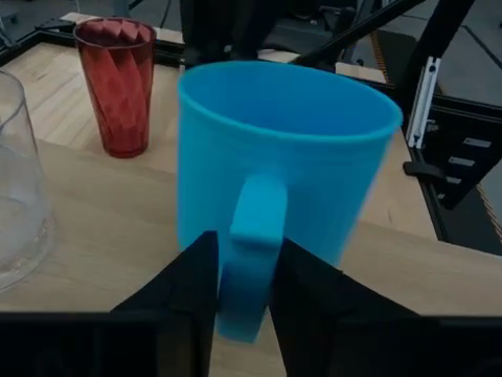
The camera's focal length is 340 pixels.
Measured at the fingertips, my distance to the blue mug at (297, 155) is 3.5 cm.
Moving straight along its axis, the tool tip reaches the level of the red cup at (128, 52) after 29.7 cm.
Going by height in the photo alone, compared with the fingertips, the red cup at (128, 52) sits higher.
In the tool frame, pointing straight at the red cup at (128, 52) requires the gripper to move up.
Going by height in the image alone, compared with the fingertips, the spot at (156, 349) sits lower.
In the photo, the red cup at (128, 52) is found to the left of the gripper.
